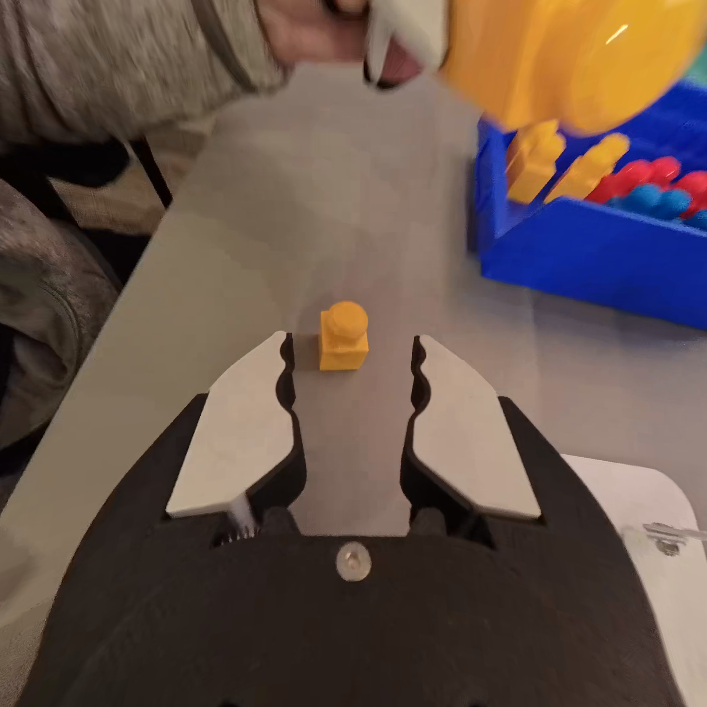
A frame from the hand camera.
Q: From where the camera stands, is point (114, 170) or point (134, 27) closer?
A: point (134, 27)
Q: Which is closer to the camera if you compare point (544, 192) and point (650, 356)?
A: point (650, 356)
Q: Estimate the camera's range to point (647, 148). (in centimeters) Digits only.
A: 33.1
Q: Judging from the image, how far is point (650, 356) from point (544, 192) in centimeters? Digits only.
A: 21.4
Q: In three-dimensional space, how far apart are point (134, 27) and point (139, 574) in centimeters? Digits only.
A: 32.8
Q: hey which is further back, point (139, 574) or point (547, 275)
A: point (547, 275)
